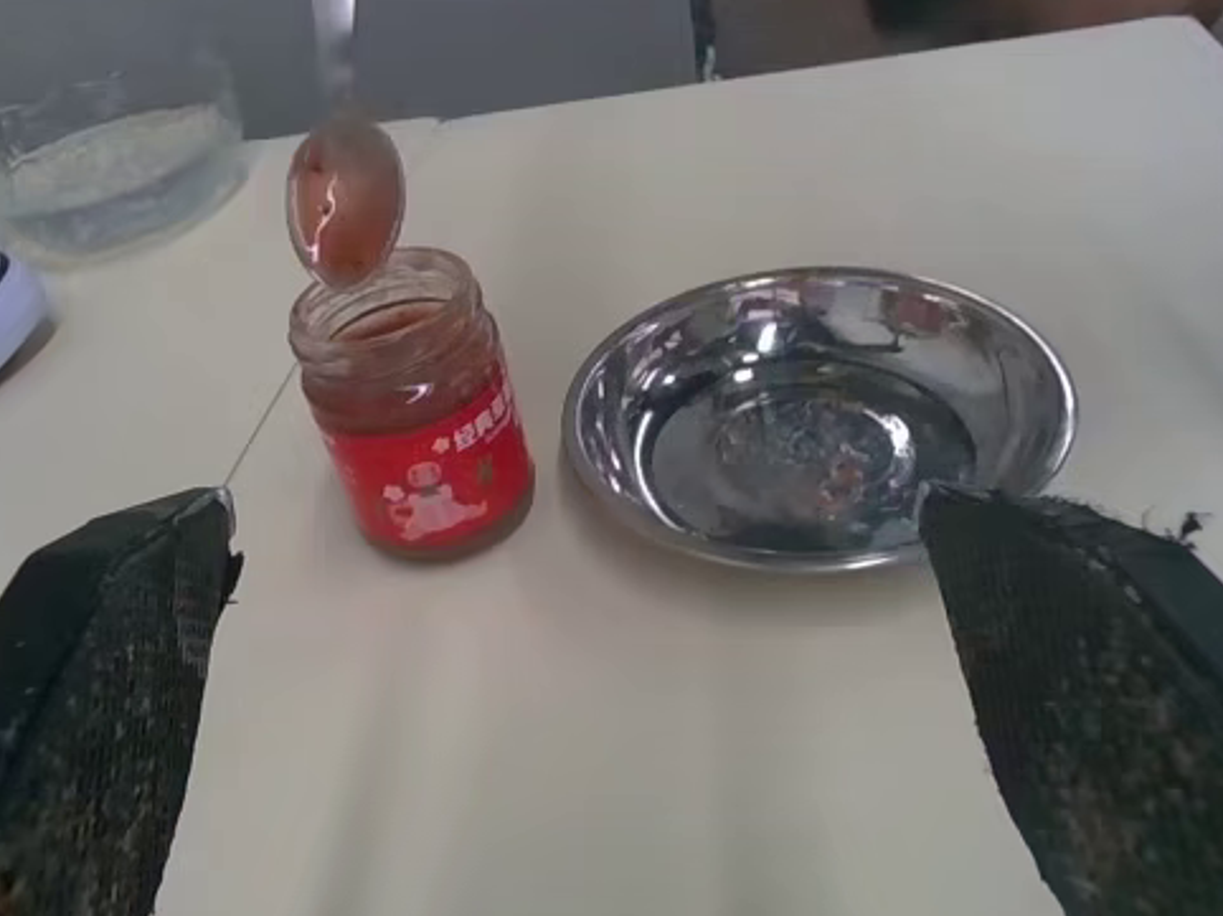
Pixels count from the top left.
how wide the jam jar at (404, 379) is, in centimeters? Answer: 5.5 cm
